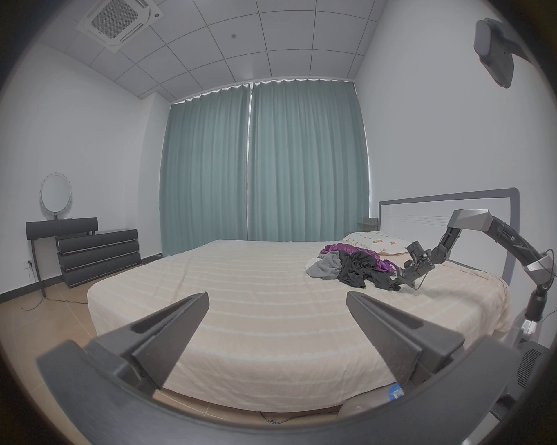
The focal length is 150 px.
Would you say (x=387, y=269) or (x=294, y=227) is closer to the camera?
(x=387, y=269)

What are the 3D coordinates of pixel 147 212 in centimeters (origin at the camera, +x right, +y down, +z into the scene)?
(-209.6, -16.1, 194.1)

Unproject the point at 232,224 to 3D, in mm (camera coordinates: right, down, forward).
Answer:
(-636, 22, 2060)

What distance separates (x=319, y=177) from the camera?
1.91 m

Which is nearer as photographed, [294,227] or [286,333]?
[286,333]

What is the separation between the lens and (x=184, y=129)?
2059mm

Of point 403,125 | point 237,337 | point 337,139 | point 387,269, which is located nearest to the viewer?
point 237,337

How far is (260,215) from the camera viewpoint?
2.02m

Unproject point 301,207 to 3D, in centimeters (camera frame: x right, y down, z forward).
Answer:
(31.1, -19.7, 196.1)

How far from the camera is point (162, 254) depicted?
2.24 m

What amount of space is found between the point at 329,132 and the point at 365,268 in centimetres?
190.9

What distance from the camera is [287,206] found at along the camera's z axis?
197.6cm

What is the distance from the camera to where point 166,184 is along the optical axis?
7.025ft

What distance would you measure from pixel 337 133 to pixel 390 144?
2.629 ft

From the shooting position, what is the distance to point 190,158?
81.57 inches

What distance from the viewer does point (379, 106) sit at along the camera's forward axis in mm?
1295

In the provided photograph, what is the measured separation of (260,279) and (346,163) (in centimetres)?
190.1

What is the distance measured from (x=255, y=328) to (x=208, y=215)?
2.01m

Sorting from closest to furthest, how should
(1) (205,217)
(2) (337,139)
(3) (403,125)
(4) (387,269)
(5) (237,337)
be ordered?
(5) (237,337)
(4) (387,269)
(3) (403,125)
(2) (337,139)
(1) (205,217)

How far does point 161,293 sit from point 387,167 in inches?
84.02

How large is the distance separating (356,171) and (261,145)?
4.479ft

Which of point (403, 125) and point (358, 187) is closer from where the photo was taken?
point (403, 125)

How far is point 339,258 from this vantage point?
73.9cm
